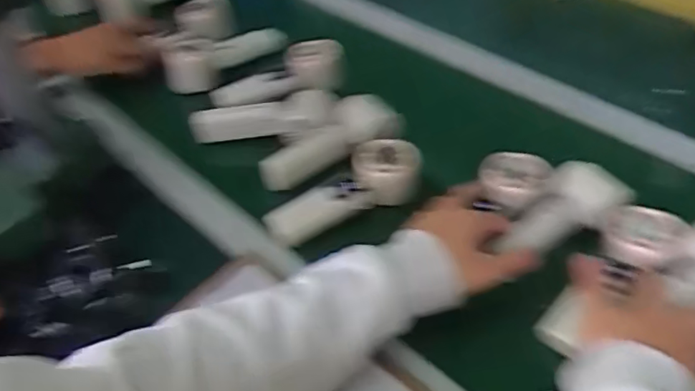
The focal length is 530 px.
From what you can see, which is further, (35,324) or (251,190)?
(251,190)

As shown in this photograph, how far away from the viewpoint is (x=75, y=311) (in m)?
0.498

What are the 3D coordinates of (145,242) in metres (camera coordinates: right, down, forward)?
(-0.212, 0.049, 0.560)

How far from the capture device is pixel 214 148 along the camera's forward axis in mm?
715

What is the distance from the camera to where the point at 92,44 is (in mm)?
775

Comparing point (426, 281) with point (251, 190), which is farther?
point (251, 190)

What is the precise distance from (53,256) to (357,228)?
31.0 cm

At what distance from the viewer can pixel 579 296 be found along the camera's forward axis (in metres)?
0.481

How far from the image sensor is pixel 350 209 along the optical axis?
572mm

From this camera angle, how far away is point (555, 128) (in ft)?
2.296

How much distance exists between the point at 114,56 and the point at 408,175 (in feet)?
1.591

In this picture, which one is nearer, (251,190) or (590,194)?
(590,194)

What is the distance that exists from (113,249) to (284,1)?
61.3 centimetres

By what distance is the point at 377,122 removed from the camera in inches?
24.75

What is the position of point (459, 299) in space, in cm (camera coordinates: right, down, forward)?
(9.9, 9.2, 46.8)

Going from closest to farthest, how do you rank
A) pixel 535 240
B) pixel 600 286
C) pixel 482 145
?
pixel 600 286
pixel 535 240
pixel 482 145

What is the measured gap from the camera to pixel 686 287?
0.462 meters

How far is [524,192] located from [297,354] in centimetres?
29.3

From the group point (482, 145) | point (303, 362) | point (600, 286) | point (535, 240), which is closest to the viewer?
point (303, 362)

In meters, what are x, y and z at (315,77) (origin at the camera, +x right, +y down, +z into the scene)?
(-0.042, -0.157, 0.707)

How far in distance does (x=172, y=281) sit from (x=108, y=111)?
311 millimetres

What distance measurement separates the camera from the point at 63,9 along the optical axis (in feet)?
3.049

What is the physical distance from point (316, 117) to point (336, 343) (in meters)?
0.319
